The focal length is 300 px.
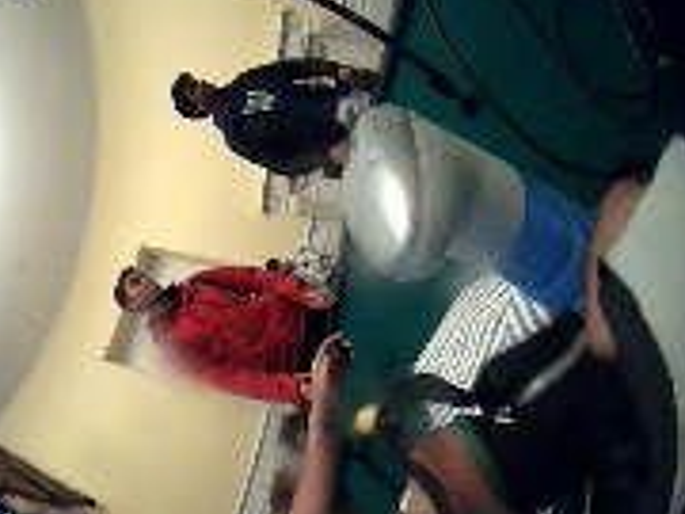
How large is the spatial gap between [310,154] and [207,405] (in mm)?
2270

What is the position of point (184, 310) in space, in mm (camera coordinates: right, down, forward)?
(-640, 218, 1086)

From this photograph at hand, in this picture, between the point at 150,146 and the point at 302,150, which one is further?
the point at 150,146

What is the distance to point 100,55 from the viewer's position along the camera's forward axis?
117.68 inches

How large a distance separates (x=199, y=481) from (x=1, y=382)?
240.2 centimetres

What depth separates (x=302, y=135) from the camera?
5.293ft

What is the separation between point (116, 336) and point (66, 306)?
3.063 ft

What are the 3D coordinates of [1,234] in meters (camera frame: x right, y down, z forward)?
(-3.460, -0.396, 1.706)

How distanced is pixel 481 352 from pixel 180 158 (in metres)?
4.008

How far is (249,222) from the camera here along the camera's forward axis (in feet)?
11.194

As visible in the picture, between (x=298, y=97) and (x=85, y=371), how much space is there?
3.129 meters

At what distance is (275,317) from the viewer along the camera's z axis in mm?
1224

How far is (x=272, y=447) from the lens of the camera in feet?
7.414

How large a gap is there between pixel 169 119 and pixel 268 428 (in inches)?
155.65

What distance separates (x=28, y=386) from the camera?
5.370ft

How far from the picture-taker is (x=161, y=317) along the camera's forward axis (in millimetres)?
1084

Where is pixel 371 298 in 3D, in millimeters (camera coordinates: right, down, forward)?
(84, 117, 870)

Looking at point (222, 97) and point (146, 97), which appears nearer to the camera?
point (222, 97)

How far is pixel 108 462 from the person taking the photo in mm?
1565

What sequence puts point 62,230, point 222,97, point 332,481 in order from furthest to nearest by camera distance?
point 62,230 → point 222,97 → point 332,481

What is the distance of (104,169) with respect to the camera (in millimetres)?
3137

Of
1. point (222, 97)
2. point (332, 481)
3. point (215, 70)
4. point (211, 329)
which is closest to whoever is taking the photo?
point (332, 481)

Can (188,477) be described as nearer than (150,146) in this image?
Yes
